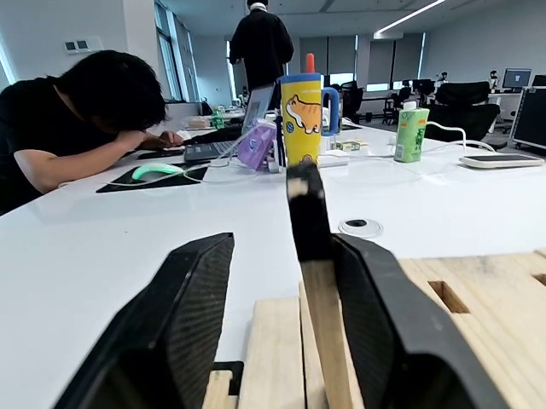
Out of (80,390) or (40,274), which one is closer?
(80,390)

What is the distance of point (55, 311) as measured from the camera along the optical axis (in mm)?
231

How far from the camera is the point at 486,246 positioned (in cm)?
29.4

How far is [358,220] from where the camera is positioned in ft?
1.221

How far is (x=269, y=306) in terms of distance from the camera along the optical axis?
0.201 m

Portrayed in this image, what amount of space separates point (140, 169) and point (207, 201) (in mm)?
298

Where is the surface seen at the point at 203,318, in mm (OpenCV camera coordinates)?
(-21, 27, 73)

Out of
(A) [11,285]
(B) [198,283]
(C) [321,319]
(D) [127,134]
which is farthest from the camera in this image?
(D) [127,134]

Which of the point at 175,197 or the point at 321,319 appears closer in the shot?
the point at 321,319

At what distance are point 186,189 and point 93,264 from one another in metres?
0.293

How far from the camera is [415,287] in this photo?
61 mm

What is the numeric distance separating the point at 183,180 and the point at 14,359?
0.510 meters

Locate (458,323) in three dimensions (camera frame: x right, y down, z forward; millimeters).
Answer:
(119, 67, 171)

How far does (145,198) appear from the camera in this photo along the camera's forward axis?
526 mm

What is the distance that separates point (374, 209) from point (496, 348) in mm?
280

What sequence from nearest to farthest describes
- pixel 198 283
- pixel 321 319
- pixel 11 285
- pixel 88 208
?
pixel 198 283 → pixel 321 319 → pixel 11 285 → pixel 88 208

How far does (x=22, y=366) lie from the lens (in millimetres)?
180

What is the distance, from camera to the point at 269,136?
2.102 feet

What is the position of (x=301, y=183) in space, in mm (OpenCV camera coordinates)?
(7, -12, 80)

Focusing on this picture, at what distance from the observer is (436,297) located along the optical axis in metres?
0.195

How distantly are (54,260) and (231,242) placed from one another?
0.336 m

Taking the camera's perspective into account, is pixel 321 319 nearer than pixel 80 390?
No

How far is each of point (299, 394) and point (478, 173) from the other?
61.2cm
